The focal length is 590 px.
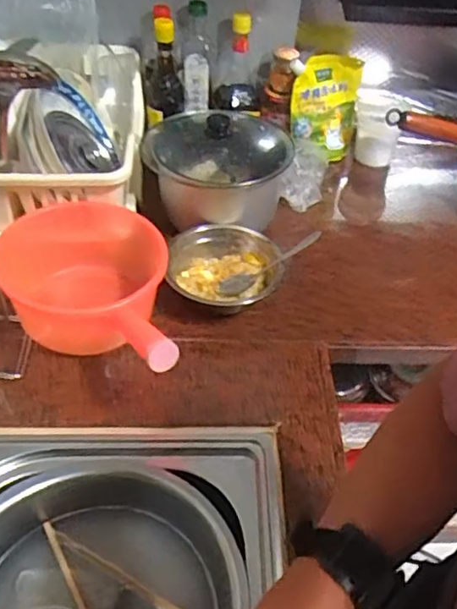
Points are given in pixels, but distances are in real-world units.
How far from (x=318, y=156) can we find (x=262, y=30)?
253mm

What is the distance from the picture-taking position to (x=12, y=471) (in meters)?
0.702

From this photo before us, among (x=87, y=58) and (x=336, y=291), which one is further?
(x=87, y=58)

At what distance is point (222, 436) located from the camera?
73.0 cm

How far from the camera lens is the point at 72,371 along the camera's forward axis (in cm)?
77.7

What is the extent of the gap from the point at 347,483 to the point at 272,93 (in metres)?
0.831

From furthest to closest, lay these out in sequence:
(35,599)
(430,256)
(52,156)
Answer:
(430,256), (52,156), (35,599)

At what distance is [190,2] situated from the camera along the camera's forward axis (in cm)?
99.2

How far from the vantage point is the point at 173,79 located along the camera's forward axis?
38.84 inches

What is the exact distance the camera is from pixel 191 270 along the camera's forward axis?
0.886 metres

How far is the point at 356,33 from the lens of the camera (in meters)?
1.154

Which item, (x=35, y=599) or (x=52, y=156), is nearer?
(x=35, y=599)

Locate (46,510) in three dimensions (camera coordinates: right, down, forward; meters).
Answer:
(-0.213, 0.243, 0.713)

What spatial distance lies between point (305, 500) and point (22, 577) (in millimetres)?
331

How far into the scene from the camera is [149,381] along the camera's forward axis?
765mm

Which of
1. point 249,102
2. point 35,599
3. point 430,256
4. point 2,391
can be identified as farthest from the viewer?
point 249,102

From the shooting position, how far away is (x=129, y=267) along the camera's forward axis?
0.876m

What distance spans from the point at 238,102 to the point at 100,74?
24.7cm

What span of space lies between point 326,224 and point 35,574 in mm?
692

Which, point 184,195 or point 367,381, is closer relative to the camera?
point 184,195

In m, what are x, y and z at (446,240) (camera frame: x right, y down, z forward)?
(0.378, -0.111, 1.001)

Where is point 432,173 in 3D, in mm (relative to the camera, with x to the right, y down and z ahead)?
(436, -280, 1238)

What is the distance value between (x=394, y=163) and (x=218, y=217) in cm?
48.8
